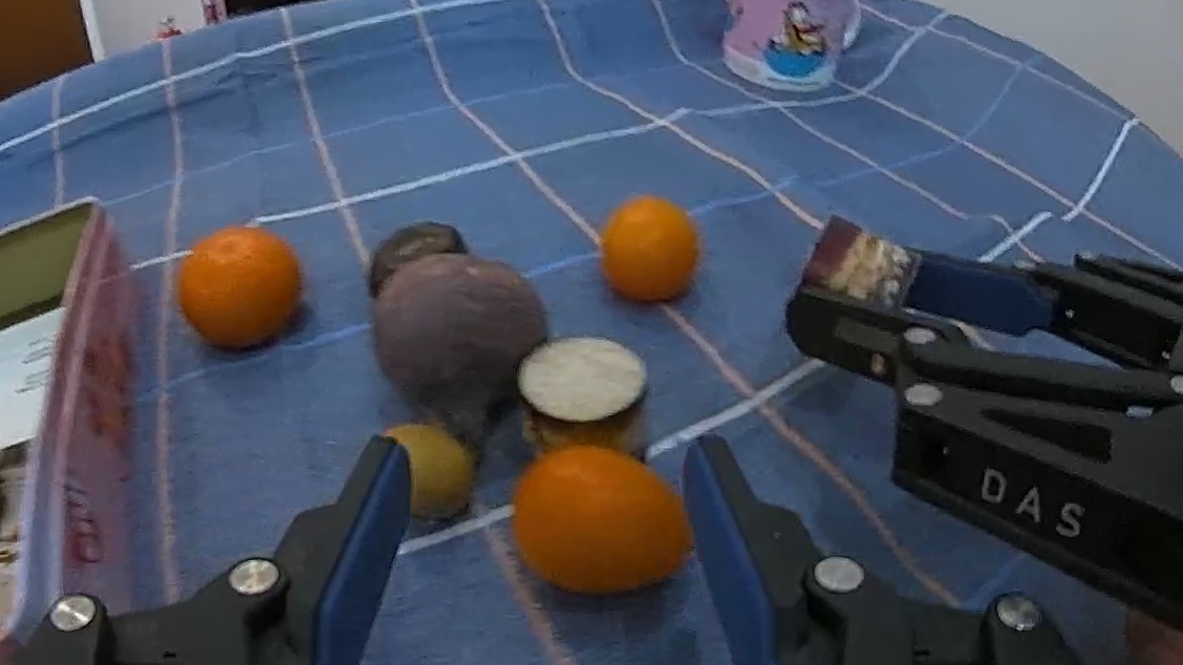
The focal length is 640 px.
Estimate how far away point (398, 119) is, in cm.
37.0
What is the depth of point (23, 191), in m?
0.313
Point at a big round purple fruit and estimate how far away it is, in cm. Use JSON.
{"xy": [458, 334], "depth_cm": 16.0}
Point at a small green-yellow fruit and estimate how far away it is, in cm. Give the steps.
Location: (434, 470)
Edges: (422, 424), (454, 519)
Size in the image = sqrt((454 - 422)**2 + (519 - 424)**2) = 100 px
Real size ~ 2.5 cm
Distance from the camera = focal length * real size / size in the image = 640 * 2.5 / 100 = 16.0 cm
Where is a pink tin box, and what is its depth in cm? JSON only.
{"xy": [81, 412], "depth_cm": 14.3}
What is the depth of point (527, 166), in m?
0.310
